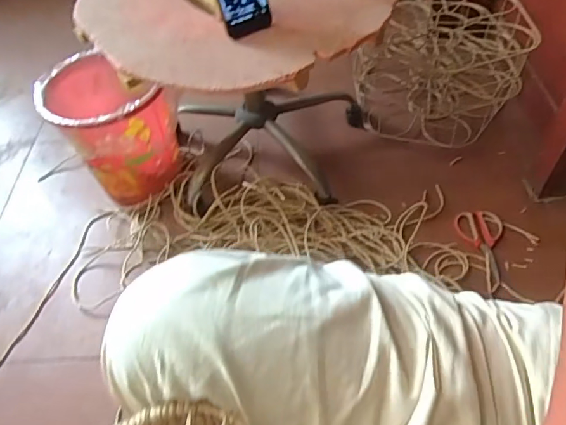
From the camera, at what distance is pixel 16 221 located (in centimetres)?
96.7

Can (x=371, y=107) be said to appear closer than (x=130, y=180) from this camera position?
No

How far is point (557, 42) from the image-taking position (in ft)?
2.863

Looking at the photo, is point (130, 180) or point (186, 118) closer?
point (130, 180)

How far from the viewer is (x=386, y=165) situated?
105.8 cm

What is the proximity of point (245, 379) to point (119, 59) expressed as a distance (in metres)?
0.557

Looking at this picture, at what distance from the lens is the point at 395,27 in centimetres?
114.6

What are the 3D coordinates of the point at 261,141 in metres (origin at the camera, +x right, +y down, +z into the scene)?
(-0.052, -0.170, 1.080)

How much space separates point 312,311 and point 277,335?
2.8cm

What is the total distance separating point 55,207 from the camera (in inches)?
39.40

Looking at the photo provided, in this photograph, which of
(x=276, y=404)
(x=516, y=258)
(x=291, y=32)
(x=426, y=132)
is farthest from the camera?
(x=426, y=132)

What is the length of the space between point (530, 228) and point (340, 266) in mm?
695

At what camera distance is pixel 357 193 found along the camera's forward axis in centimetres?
102.7

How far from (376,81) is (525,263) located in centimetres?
59.2

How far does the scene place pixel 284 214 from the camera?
91.8 centimetres

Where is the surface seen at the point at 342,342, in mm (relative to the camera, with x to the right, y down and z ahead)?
(38, 82, 284)

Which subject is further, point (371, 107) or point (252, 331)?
point (371, 107)

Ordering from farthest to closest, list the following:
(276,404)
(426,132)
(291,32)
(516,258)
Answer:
(426,132) > (516,258) > (291,32) > (276,404)

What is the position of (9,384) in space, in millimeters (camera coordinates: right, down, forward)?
(-479, 300, 786)

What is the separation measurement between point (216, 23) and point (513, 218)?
2.241 ft

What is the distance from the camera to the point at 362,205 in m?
0.954

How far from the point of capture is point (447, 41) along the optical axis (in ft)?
3.611

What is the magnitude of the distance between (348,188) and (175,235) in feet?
1.314
